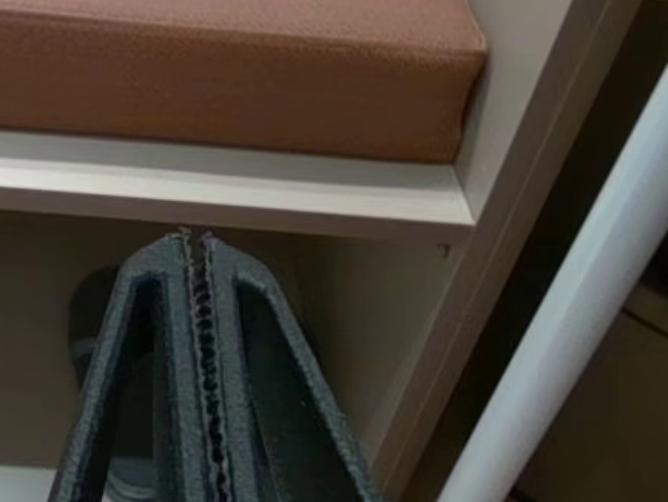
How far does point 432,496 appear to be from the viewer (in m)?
0.93

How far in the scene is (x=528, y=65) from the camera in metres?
0.59

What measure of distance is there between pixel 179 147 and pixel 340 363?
1.060 ft

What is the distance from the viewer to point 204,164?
630 mm

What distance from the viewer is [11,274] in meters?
0.99

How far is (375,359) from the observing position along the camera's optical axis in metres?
0.80

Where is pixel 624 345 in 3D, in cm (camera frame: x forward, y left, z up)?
(87.8, -22.6, -7.9)

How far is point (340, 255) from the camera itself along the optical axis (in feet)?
2.98

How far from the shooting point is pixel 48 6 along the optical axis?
1.871 feet

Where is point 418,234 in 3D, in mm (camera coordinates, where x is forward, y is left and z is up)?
(644, -48, 9)

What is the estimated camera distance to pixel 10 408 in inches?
34.31

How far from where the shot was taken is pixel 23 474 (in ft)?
2.71

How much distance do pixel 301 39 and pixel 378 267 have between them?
25.2 centimetres

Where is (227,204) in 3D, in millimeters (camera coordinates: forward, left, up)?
(609, 65, 27)

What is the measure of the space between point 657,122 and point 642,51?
0.330ft
